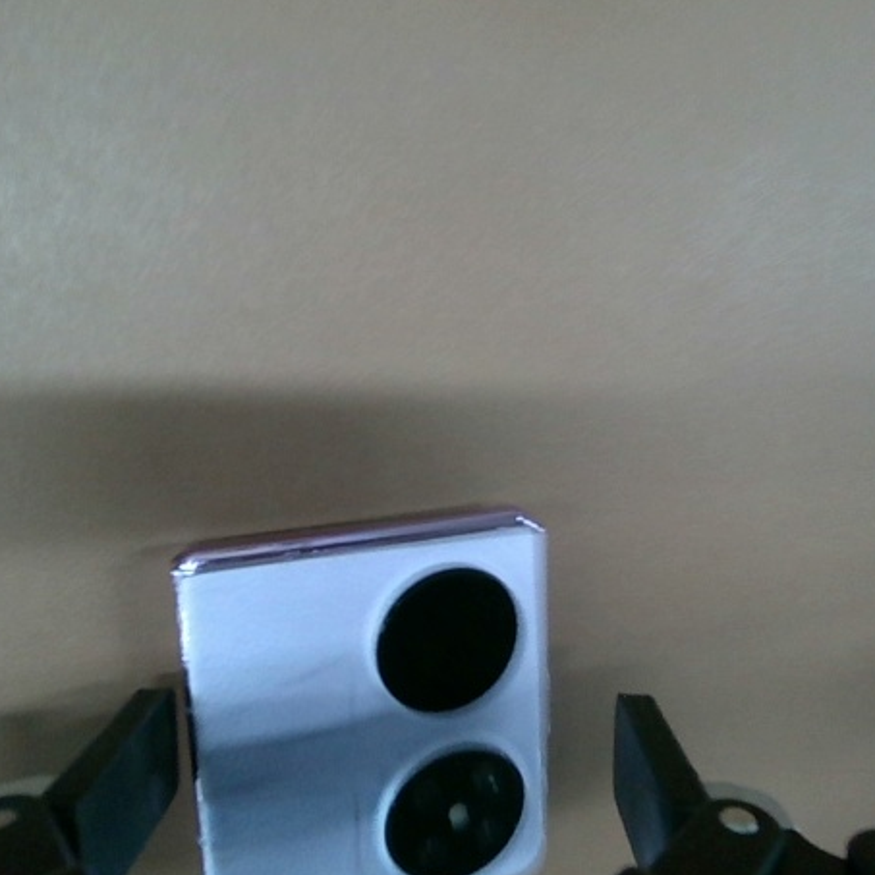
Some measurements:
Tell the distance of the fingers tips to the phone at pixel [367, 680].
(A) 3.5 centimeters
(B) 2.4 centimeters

B

